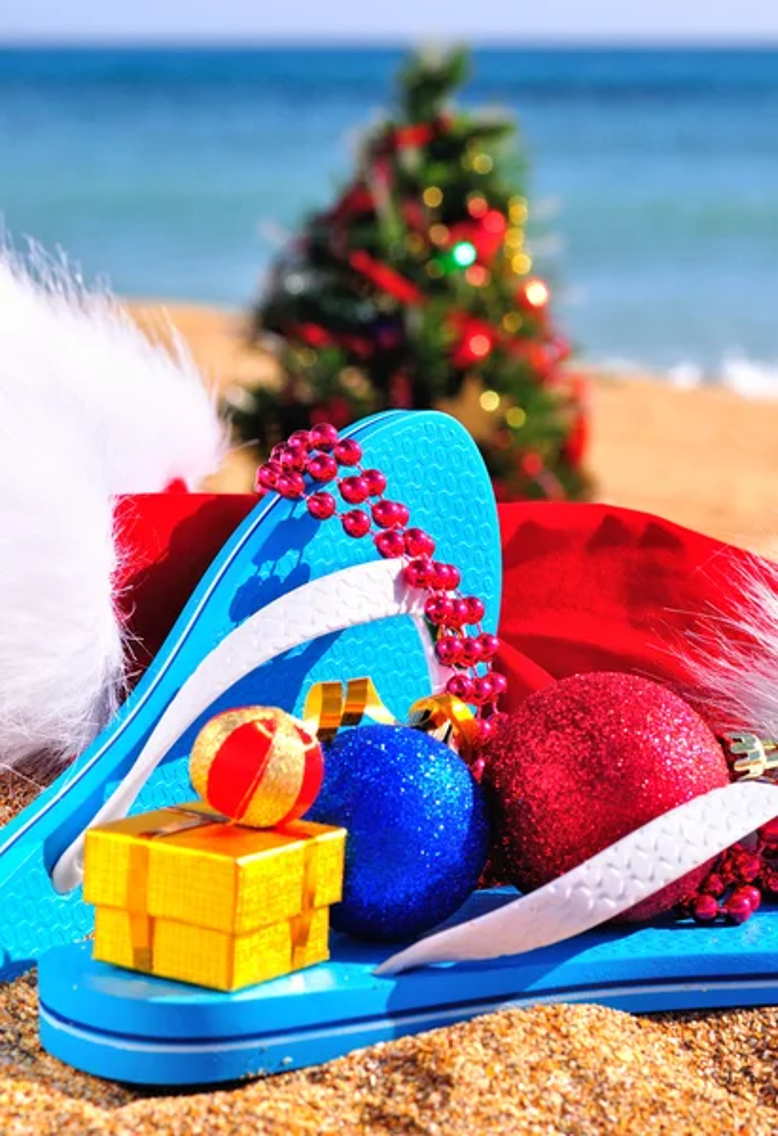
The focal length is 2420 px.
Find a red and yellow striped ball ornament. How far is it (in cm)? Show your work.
Pixel: (256, 765)
Endpoints: (192, 750), (320, 782)
Size in the image = √((320 - 192)² + (782 - 750)²) = 132 px
Real size ≈ 3.5 cm
Distance = focal length × real size / size in the image = 2420 × 3.5 / 132 = 64.2 cm
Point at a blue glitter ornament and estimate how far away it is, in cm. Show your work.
Pixel: (402, 830)
Endpoints: (389, 726), (415, 936)
Size in the image = √((415 - 389)² + (936 - 726)²) = 212 px
Real size ≈ 5.9 cm
Distance = focal length × real size / size in the image = 2420 × 5.9 / 212 = 67.3 cm
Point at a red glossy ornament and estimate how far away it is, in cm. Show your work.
Pixel: (595, 775)
Endpoints: (496, 824), (701, 720)
Size in the image = √((701 - 496)² + (824 - 720)²) = 230 px
Real size ≈ 6.6 cm
Distance = focal length × real size / size in the image = 2420 × 6.6 / 230 = 69.4 cm
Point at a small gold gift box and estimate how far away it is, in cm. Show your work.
Pixel: (212, 896)
Endpoints: (84, 890), (337, 900)
Size in the image = √((337 - 84)² + (900 - 890)²) = 253 px
Real size ≈ 6.7 cm
Distance = focal length × real size / size in the image = 2420 × 6.7 / 253 = 64.1 cm
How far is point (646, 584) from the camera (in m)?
0.858
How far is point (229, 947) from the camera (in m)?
0.629
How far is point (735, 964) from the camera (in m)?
0.698
